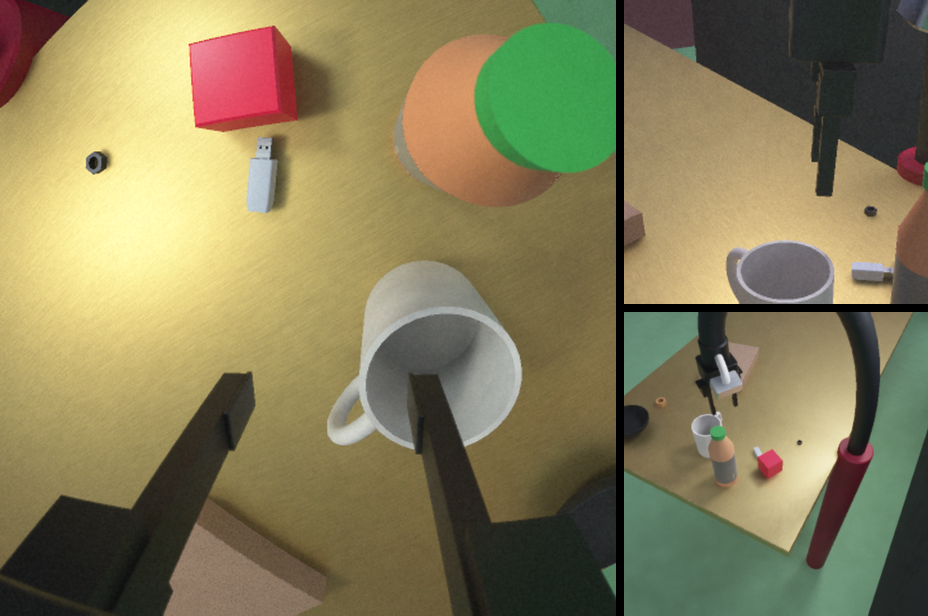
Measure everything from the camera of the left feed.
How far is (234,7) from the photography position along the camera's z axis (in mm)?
214

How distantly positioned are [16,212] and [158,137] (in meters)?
0.137

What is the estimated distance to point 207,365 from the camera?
11.43 inches

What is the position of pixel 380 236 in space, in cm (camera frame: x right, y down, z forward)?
(4.1, -4.1, 24.5)

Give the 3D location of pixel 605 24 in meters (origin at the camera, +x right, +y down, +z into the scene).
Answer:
(0.733, -0.744, 0.772)

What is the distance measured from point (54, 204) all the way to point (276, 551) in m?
0.321

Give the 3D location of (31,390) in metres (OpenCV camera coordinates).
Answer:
(-0.244, 0.071, 0.329)

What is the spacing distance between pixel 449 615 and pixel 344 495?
206 millimetres

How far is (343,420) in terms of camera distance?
0.767ft

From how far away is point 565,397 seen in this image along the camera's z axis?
259 millimetres

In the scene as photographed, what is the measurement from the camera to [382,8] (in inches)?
7.98

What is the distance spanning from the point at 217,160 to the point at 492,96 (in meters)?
0.203

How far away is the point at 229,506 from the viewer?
33.2 cm

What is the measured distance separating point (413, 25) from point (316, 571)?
419mm

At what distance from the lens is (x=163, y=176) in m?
0.253

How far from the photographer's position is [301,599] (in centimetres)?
32.0

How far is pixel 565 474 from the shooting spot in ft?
0.915
